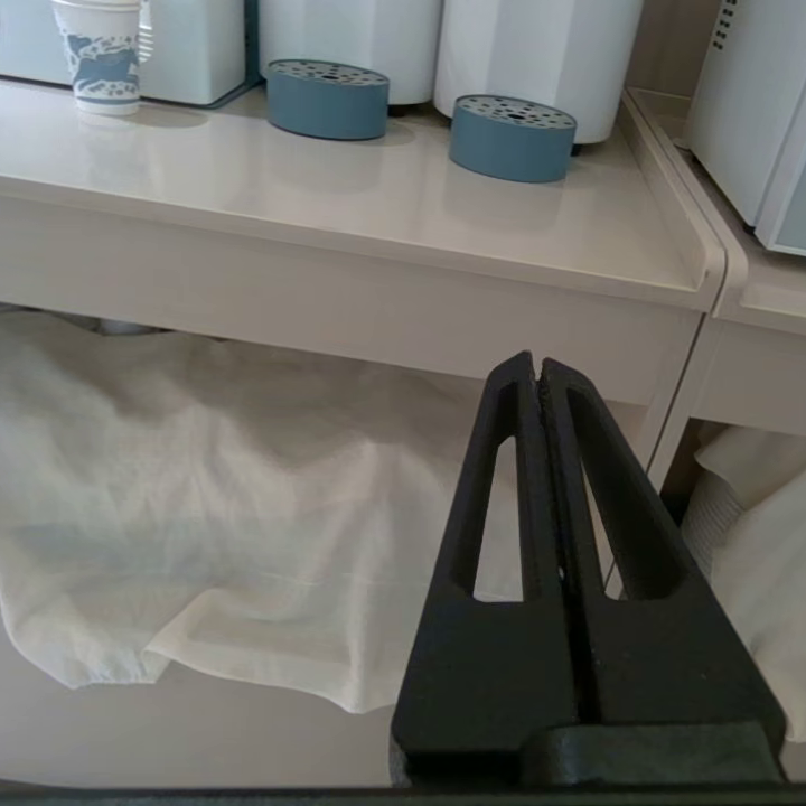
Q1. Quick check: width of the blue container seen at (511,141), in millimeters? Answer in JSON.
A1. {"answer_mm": 113}

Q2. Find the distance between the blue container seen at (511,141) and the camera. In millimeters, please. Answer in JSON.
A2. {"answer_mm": 656}

